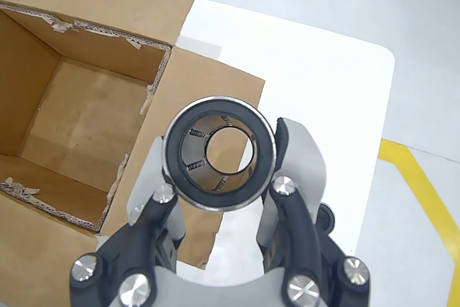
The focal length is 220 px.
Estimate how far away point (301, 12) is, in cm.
110.6
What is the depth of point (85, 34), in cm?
30.7
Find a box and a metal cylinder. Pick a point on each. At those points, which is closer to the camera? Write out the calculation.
Box: pixel (61, 78), depth ~ 44.0 cm
Metal cylinder: pixel (210, 187), depth ~ 10.1 cm
Depths: 10.1 < 44.0
Closer to the camera: metal cylinder
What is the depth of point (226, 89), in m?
0.265
